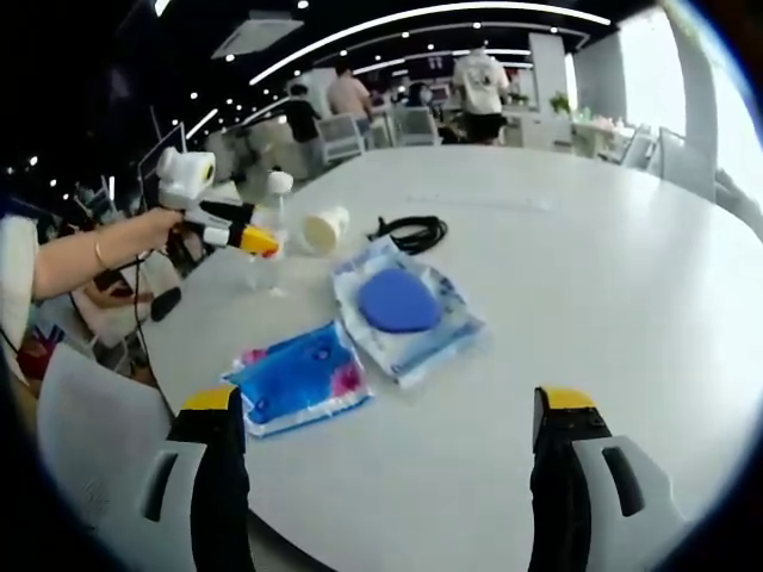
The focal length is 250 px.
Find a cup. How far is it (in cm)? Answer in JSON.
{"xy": [324, 229], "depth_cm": 38.3}
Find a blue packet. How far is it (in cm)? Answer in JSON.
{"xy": [298, 381], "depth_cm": 22.0}
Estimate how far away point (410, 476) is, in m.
0.15
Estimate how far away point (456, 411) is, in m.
0.18
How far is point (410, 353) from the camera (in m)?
0.23
